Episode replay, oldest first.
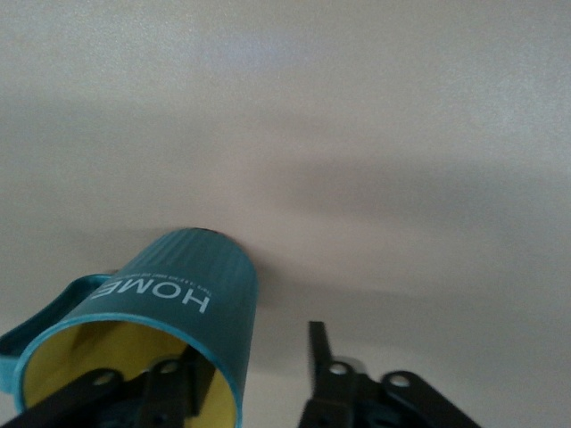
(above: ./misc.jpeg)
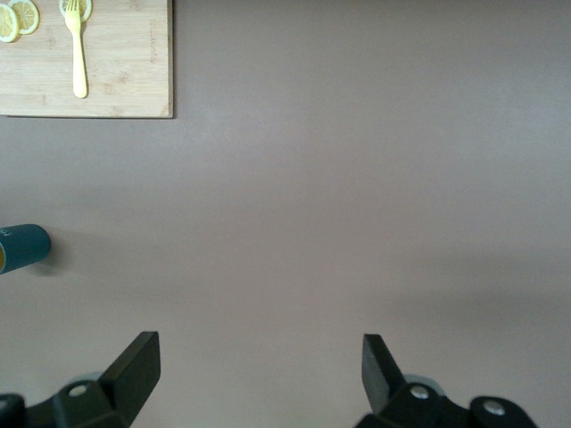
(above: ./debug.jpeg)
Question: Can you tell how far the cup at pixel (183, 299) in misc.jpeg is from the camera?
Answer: 13.2 centimetres

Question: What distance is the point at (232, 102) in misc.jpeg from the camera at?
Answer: 18.3 centimetres

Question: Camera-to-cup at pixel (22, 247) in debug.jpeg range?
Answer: 60.5 centimetres

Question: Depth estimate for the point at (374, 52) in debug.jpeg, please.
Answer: 53.8 centimetres

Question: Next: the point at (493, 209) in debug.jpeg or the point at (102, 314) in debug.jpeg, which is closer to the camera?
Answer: The point at (493, 209) in debug.jpeg

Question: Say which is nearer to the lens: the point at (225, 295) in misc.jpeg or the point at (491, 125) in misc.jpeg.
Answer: The point at (225, 295) in misc.jpeg

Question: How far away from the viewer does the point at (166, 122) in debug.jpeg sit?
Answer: 60.0 centimetres

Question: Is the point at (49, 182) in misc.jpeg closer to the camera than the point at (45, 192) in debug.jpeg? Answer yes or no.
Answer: Yes

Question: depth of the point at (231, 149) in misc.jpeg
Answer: 19.0 centimetres

